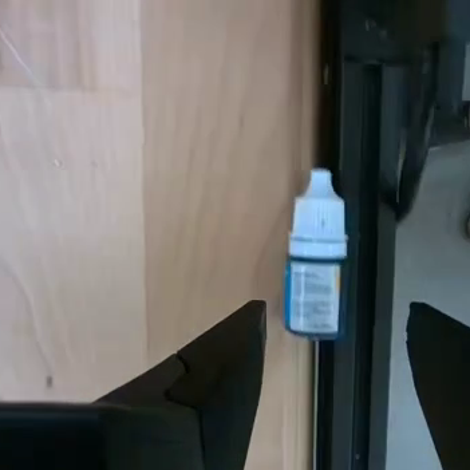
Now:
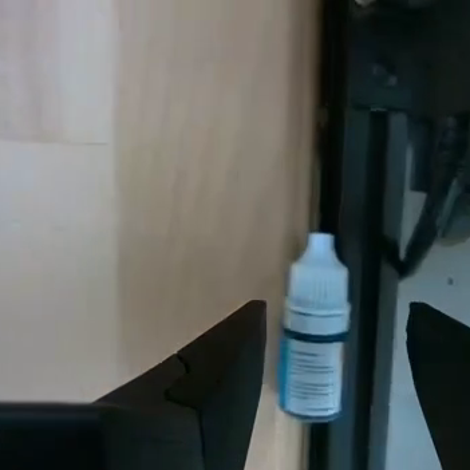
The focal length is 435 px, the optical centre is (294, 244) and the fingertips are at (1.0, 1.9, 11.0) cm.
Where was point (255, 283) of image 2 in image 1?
[262, 234]
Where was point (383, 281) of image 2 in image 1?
[380, 227]
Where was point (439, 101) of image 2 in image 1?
[415, 37]
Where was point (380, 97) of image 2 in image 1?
[372, 49]
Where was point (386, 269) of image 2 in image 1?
[383, 213]
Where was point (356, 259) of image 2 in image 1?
[354, 202]
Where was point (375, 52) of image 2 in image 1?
[365, 9]
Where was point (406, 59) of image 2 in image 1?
[390, 8]
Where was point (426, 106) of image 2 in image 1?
[405, 45]
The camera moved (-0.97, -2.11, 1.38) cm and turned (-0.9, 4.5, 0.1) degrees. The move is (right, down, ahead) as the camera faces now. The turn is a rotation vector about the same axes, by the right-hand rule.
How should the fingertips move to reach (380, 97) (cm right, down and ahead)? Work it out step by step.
Same point in image 1: (372, 49)
Lens distortion: small
With the camera's turn undone = (372, 49) rotated by (0.9, -4.5, -0.1) degrees = (337, 43)
Parallax in y = 43 - 97 = -54 px
Pixels from centre = 43 - 244 = -201 px
Depth = (focal length · move down - pixels from centre · move ahead) / parallax = (435 · (-2.11) - (-201) · 1.38) / (-54) = (-917.85 - (-277.38)) / (-54) = -640.47 / (-54) = 11.9 cm
Right of the camera = (x - centre x) · depth / focal length = (380 - 294) · 11.9 / 435 = 2.4 cm
Down from the camera = (y - centre y) · depth / focal length = (97 - 244) · 11.9 / 435 = -4.0 cm
Offset = (right, down, depth) - fingertips = (2.4, -4.0, 11.9) - (1.0, 1.9, 11.0) = (1.4, -5.9, 0.9) cm
Would closing now pinch that exact spot? no
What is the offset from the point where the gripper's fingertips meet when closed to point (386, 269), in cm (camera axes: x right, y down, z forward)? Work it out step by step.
Same point in image 1: (383, 213)
Lens distortion: small
With the camera's turn undone = (383, 213) rotated by (0.9, -4.5, -0.1) degrees = (348, 206)
Parallax in y = 206 - 269 = -63 px
Pixels from centre = 206 - 244 = -38 px
Depth = (focal length · move down - pixels from centre · move ahead) / parallax = (435 · (-2.11) - (-38) · 1.38) / (-63) = (-917.85 - (-52.44)) / (-63) = -865.41 / (-63) = 13.7 cm
Right of the camera = (x - centre x) · depth / focal length = (386 - 294) · 13.7 / 435 = 2.9 cm
Down from the camera = (y - centre y) · depth / focal length = (269 - 244) · 13.7 / 435 = 0.8 cm
Offset = (right, down, depth) - fingertips = (2.9, 0.8, 13.7) - (1.0, 1.9, 11.0) = (1.9, -1.1, 2.7) cm
Would closing now pinch that exact spot? no
